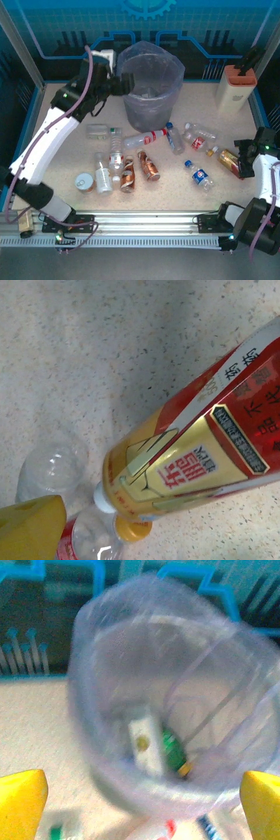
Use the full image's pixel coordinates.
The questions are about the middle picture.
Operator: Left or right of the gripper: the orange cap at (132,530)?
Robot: Left.
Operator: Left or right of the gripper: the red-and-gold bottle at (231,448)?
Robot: Right.
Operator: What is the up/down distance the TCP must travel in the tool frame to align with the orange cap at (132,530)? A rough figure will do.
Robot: Down: 4 inches.
